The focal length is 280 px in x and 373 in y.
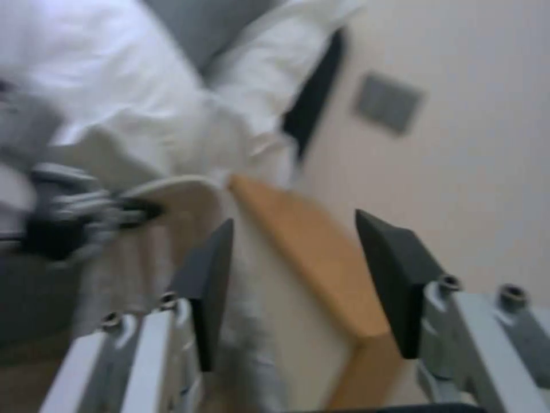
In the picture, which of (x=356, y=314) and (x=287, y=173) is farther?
(x=287, y=173)

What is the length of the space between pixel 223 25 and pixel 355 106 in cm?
39.9

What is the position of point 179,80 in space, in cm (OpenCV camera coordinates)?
(-17.8, -17.7, 51.1)

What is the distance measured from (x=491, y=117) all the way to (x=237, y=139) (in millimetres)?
571

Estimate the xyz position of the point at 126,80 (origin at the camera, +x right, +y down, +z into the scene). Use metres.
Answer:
(-0.228, -0.146, 0.421)

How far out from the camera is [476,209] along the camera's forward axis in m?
0.585

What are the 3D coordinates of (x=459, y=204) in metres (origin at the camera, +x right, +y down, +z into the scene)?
(0.404, -0.006, 0.607)

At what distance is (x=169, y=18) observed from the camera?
0.656 metres

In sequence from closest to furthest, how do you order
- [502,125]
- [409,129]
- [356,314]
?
[356,314]
[502,125]
[409,129]

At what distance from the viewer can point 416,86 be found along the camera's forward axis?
2.287 ft

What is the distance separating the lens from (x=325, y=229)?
67.5 cm

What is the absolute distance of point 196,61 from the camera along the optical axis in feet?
2.224

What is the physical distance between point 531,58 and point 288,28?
54.3cm

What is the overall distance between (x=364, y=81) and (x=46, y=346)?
93.5 cm

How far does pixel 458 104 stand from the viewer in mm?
630

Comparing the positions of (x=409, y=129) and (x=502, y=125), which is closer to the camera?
(x=502, y=125)

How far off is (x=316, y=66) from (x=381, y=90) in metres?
0.194

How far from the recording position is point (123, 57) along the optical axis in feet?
1.383

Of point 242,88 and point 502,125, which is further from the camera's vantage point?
point 242,88

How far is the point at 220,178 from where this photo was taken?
0.702 metres

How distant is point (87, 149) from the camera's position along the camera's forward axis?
0.379 m

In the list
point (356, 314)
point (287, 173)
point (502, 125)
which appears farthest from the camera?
point (287, 173)

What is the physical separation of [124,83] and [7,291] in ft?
1.322
